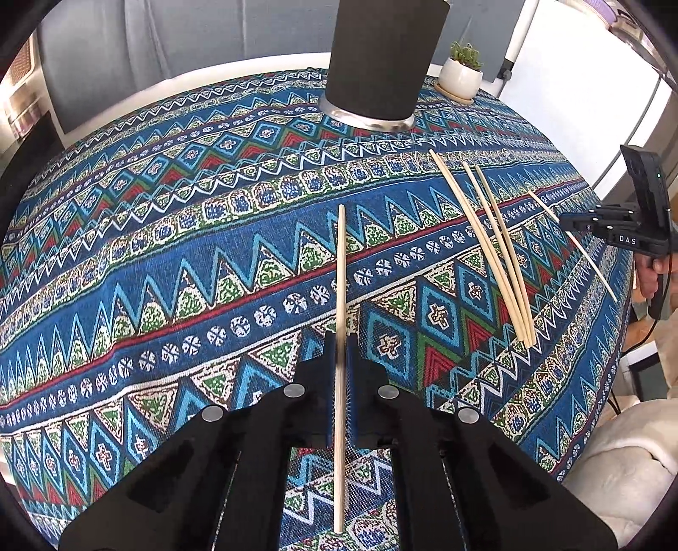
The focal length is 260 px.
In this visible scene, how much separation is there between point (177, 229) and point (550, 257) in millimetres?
320

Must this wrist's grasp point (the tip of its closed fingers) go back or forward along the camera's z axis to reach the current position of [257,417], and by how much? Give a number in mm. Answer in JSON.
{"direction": "back", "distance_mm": 67}

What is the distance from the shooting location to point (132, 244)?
138 millimetres

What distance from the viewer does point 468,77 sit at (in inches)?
12.41

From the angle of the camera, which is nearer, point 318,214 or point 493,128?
point 318,214

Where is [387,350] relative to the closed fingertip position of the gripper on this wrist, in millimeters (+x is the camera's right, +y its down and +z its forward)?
(26, 4, 2)

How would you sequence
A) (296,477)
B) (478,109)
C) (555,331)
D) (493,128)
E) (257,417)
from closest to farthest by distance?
(257,417)
(296,477)
(555,331)
(493,128)
(478,109)

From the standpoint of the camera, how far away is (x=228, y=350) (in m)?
0.121

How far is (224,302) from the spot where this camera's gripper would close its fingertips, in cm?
6.5

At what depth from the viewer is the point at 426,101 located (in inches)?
12.67

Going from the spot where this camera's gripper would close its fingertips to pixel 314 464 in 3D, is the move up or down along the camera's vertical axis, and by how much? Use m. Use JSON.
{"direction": "down", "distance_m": 0.052}

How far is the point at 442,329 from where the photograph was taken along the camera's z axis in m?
0.143

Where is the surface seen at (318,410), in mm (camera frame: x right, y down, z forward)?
(-6, 40, 71)

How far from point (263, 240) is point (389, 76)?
197 millimetres

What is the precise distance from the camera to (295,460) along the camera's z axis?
0.321 feet

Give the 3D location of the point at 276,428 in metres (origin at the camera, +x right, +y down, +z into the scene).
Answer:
(-0.017, 0.041, 0.061)

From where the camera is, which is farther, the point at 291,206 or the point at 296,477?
the point at 291,206

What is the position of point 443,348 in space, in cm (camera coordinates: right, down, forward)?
(6.1, 4.1, 13.7)

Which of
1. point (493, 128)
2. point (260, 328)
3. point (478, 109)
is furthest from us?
point (478, 109)

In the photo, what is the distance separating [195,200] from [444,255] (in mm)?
182

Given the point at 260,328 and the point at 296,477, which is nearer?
the point at 296,477

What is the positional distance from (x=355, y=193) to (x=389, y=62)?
0.141 meters

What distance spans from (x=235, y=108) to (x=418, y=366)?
0.309 m

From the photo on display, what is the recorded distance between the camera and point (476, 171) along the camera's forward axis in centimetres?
23.6

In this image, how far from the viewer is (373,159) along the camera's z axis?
0.690 ft

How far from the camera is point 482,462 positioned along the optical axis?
46mm

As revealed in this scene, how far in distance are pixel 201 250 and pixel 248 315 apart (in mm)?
53
